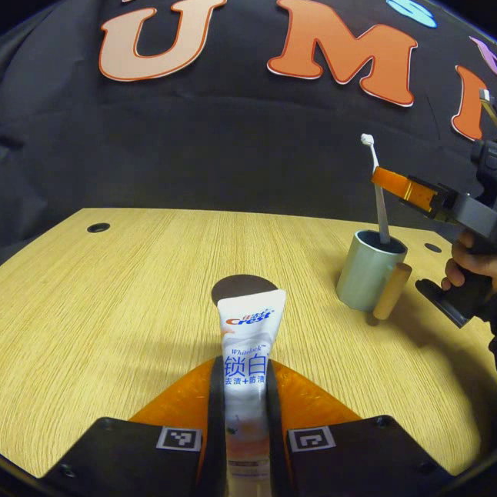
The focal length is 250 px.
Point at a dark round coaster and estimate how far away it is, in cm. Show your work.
Position in the image: (240, 285)
Opposite edges: (210, 292), (267, 279)
Apparent size = sqrt((267 - 210)^2 + (292 - 279)^2) = 58 px
Real size ≈ 9.5 cm
Distance from the camera = focal length * real size / apparent size = 250 * 9.5 / 58 = 40.9 cm
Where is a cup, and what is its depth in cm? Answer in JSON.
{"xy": [368, 270], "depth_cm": 30.7}
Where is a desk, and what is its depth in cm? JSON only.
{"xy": [61, 328], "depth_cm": 25.1}
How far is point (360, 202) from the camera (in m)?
0.630
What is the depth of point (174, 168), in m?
0.565
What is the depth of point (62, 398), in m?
0.164
